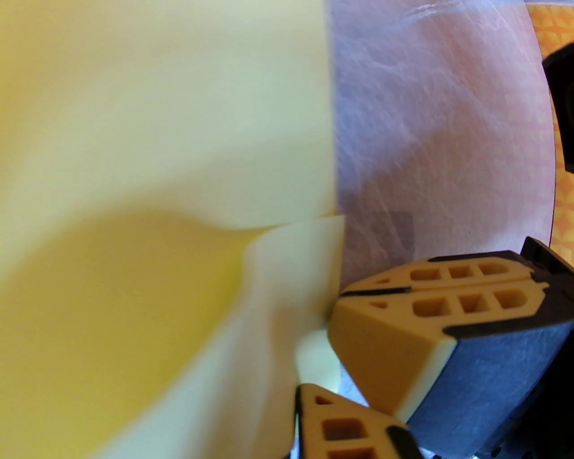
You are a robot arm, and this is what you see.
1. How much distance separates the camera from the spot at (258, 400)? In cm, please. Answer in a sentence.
The depth is 7.3 cm.
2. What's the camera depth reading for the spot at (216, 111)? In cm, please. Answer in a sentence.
Its depth is about 6.2 cm.
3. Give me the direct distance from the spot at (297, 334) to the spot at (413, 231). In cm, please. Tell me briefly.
Looks like 6.0 cm.
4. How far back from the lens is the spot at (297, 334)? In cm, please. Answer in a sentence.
The camera is 8.2 cm from the spot at (297, 334).
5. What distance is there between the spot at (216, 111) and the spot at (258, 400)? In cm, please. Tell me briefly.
Best guess: 7.3 cm.
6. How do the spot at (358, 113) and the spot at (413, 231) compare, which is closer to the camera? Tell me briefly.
The spot at (358, 113).
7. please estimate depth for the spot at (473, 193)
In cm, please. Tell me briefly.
Roughly 13.3 cm from the viewpoint.
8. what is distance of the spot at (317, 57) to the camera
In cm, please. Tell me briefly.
7.2 cm.
